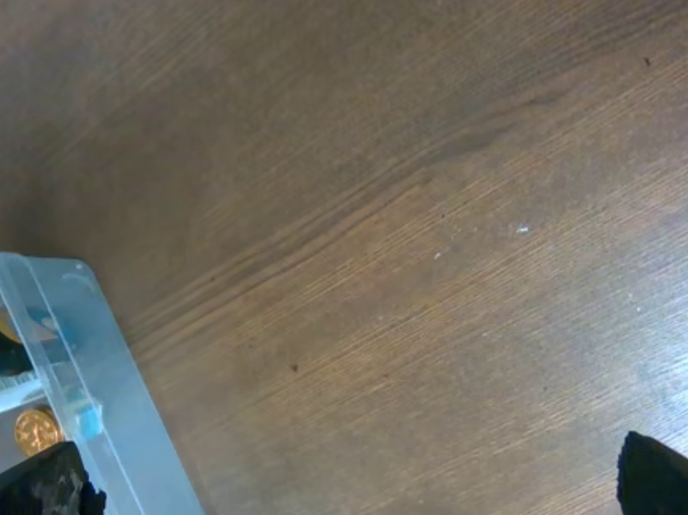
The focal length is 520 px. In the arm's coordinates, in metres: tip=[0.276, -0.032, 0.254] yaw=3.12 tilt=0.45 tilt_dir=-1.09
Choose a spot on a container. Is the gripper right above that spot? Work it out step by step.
Container: at (151, 504)
Going straight down, the gripper lands at: (420, 320)
Offset right in the image ≈ -0.176 m
Offset up in the image ≈ -0.128 m
Image right, in the arm's axes = (cos(yaw), sin(yaw)) = (cos(3.12), sin(3.12)) = (-1.000, 0.022)
Image up, in the arm's axes = (-sin(yaw), cos(yaw)) = (-0.022, -1.000)
Move = offset right × image right + offset up × image up = -0.176 × (-1.000, 0.022) + (-0.128) × (-0.022, -1.000) = (0.179, 0.124) m
New position = tip + move = (0.276, -0.032) + (0.179, 0.124) = (0.455, 0.092) m
Distance to move = √(0.179² + 0.124²) = 0.218 m
Lined up (within 0.02 m)? 0.218 ≥ 0.02, so no
